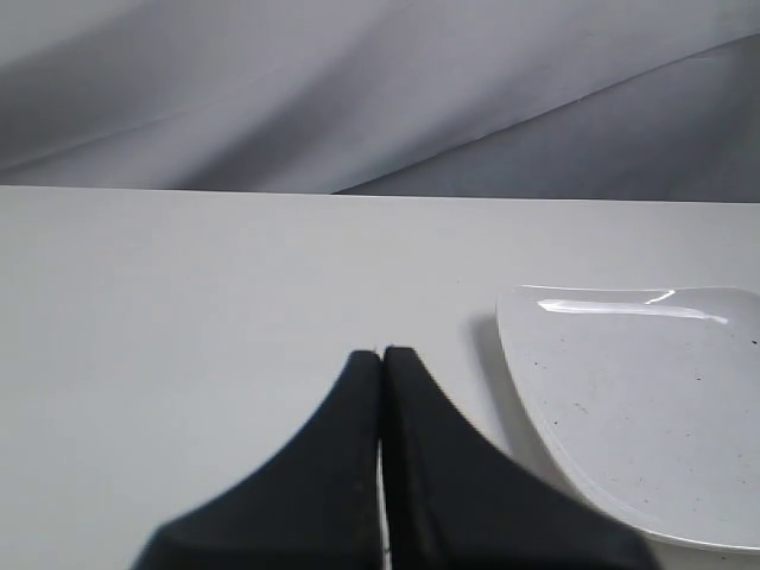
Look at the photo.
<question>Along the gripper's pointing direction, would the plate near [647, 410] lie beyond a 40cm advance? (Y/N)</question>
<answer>N</answer>
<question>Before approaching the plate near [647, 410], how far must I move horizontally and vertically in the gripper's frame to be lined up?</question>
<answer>17.4cm right / 15.5cm down</answer>
